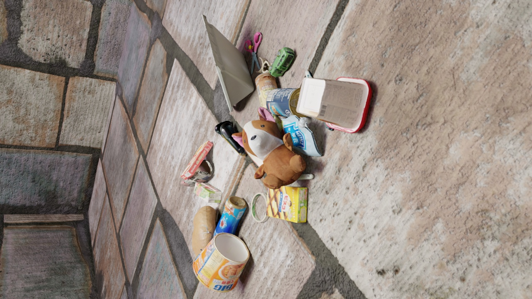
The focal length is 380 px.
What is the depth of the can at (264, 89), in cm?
107.4
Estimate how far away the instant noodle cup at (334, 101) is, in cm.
80.8
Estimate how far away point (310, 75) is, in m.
0.922
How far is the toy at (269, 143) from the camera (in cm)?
93.5
